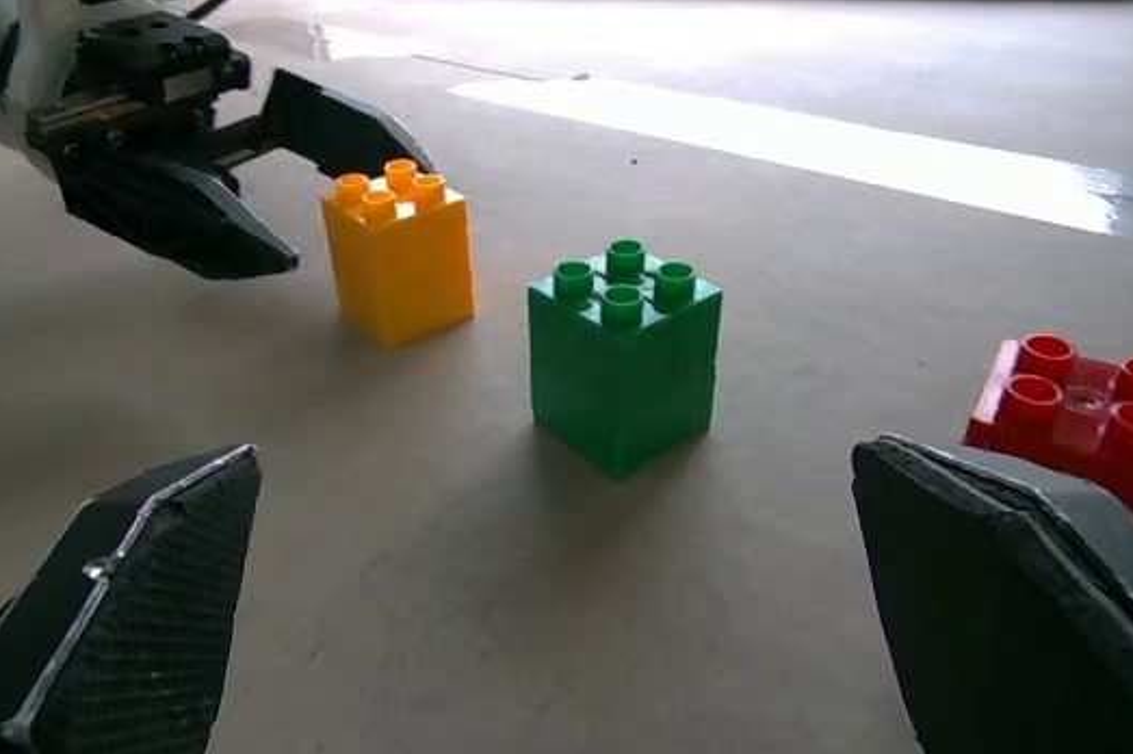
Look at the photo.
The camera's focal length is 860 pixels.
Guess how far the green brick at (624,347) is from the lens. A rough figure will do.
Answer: About 180 millimeters from the camera.
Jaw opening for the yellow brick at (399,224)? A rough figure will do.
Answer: It measures about 41 millimeters.
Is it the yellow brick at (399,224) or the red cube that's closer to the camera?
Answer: Pretty sure it's the red cube.
